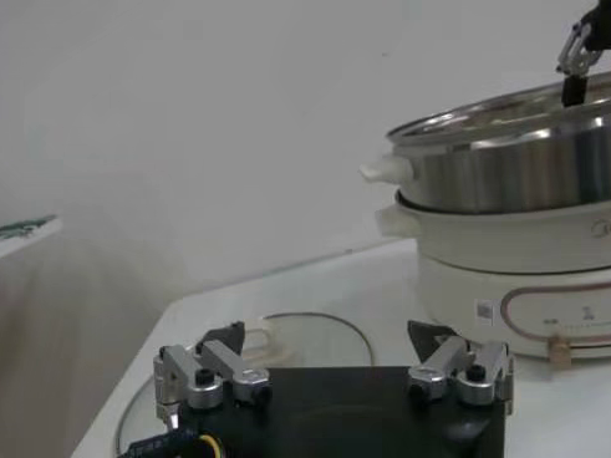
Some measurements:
Operator: Distance from camera to the steamer at (553, 156): does it exceed 45 cm? (yes/no)
Not visible? Then just say 'can't see it'.
Robot: no
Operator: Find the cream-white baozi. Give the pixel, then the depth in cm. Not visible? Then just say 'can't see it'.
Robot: can't see it
